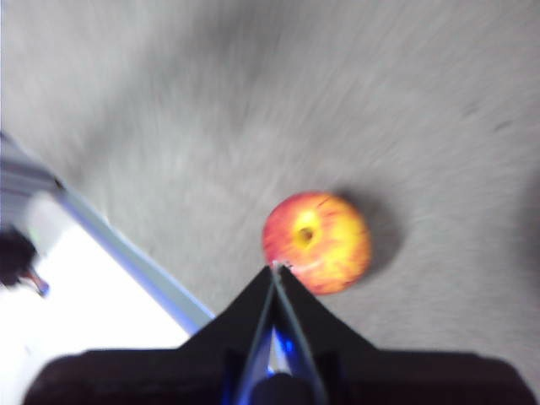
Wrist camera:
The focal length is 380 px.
**Question:** Please report the left/right offset of the apple located at <318, 240> from the gripper. Answer in a sentence.
**Answer:** The TCP must translate sideways to align with the apple located at <318, 240>, by 2.8 cm to the right.

**Question:** How far in the gripper's pointing direction does the apple located at <318, 240> lie beyond the fingertips? Answer in a sentence.
**Answer:** Looking down the gripper's axis, the fingertips are behind the apple located at <318, 240> by 11.3 cm.

